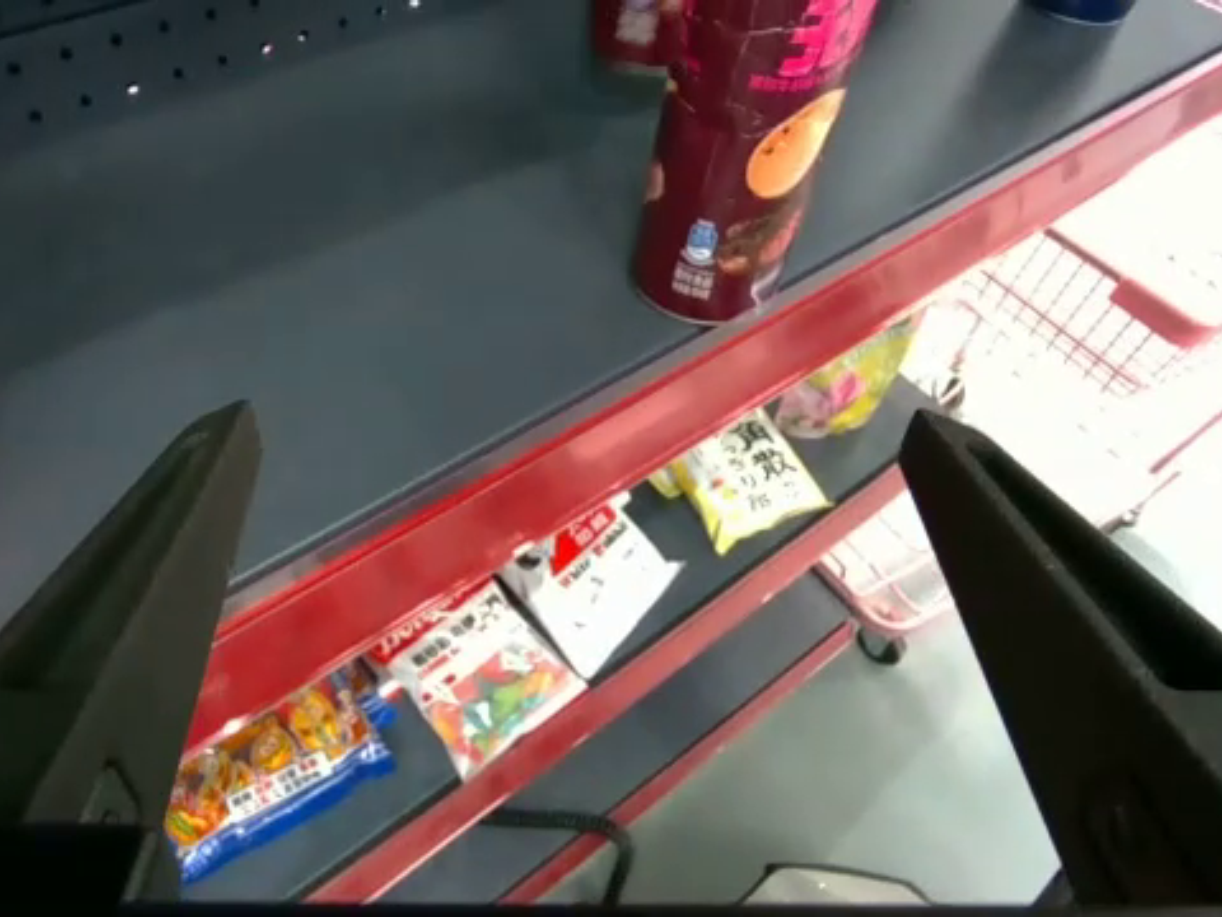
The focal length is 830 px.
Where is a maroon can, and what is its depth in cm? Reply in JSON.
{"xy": [770, 49], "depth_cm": 27.8}
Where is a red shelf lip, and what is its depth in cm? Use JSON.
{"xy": [316, 610], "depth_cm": 28.6}
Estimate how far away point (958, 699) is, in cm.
133.0
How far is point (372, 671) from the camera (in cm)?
67.0
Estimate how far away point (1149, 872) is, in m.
0.079
